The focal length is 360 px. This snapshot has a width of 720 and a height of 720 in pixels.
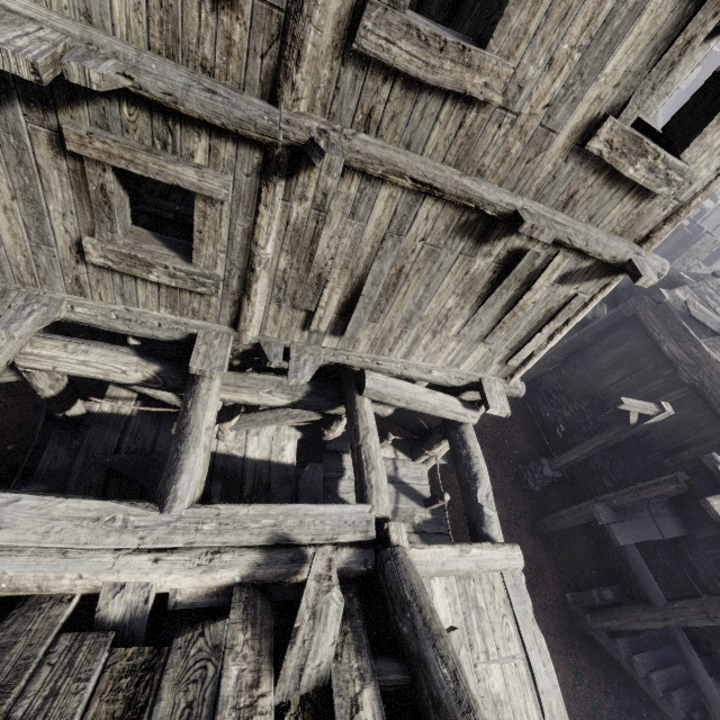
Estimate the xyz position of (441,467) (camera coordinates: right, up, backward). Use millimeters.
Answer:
(2482, -3269, -10953)

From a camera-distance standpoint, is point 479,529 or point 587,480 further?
point 587,480

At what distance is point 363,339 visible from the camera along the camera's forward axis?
5.32 m

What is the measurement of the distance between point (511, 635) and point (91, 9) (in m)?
7.24

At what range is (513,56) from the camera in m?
2.97

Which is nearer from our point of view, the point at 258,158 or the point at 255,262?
the point at 258,158

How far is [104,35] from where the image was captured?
2.65 m

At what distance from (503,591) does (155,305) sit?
19.1 feet

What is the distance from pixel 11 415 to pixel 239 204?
27.2 feet

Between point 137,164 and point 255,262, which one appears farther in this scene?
point 255,262

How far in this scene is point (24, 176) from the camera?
3.33 metres

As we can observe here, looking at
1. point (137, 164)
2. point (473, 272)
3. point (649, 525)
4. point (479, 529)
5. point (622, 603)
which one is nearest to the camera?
point (137, 164)

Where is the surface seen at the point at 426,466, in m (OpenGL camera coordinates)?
(1.61, -2.56, -8.67)

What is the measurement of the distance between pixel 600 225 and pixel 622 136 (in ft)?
3.50

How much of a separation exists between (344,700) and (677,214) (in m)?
5.81

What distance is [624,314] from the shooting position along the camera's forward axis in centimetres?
1098

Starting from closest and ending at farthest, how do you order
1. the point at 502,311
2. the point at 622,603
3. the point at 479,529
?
the point at 502,311 < the point at 479,529 < the point at 622,603

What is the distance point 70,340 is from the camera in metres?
4.78

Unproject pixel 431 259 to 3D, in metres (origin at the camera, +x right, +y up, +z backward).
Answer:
(0.86, 1.22, -4.35)

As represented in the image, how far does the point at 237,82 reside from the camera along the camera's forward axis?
9.78ft

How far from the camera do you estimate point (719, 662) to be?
8.41 m

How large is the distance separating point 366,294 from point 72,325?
6.65 metres

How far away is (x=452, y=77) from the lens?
298 cm
